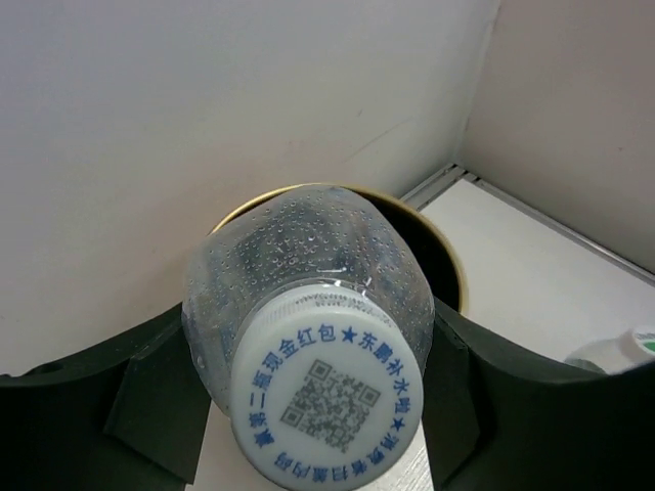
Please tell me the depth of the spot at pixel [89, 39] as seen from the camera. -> approx. 298 millimetres
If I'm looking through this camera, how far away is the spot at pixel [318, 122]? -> approx. 529 millimetres
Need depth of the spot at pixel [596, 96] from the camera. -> approx. 662 millimetres
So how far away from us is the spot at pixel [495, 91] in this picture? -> approx. 775 millimetres
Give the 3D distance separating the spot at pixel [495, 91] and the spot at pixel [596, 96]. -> approx. 174 millimetres
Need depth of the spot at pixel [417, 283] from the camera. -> approx. 110 millimetres
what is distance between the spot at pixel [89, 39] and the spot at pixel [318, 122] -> approx. 284 millimetres
